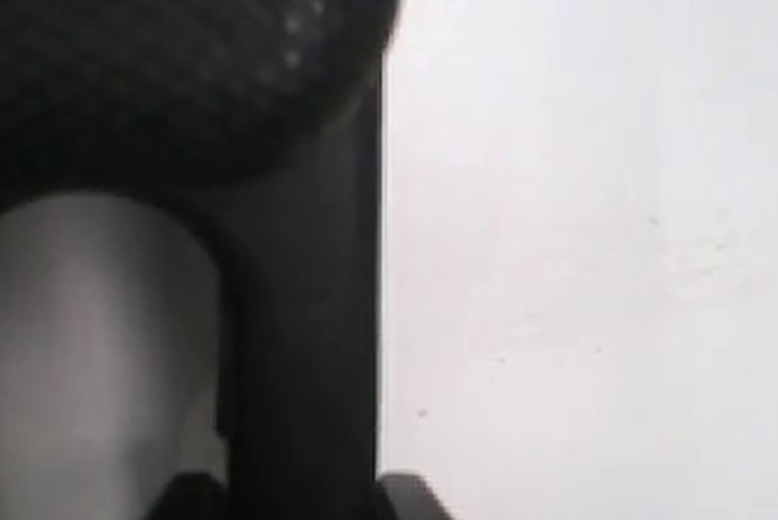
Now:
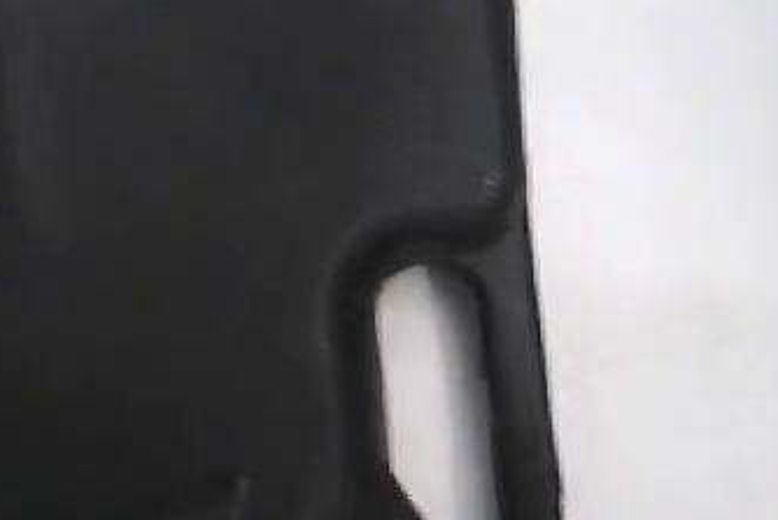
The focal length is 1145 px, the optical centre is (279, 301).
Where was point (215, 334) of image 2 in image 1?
out of view
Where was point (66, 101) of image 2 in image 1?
out of view
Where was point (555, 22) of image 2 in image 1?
out of view
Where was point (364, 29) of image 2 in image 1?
out of view
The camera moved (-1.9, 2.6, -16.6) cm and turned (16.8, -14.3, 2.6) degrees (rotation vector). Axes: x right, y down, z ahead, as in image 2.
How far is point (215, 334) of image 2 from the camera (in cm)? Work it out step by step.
In image 1: out of view, so can't triangulate
Depth by eye ≈ 24.8 cm
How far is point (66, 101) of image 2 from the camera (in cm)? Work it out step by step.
In image 1: out of view, so can't triangulate
Depth by eye ≈ 24.9 cm
